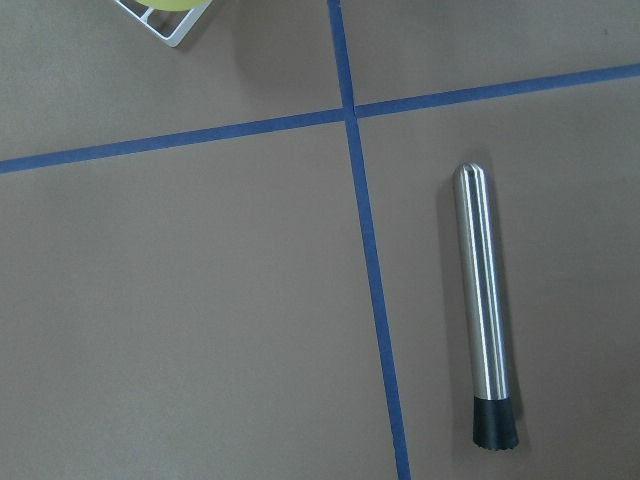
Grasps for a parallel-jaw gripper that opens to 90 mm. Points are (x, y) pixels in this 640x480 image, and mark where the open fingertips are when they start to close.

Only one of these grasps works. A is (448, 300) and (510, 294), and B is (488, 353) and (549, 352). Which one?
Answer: A

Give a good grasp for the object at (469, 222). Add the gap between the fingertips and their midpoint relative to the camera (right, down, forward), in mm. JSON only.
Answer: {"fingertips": [[449, 306], [510, 301]], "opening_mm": 47, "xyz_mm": [122, 47, 355]}

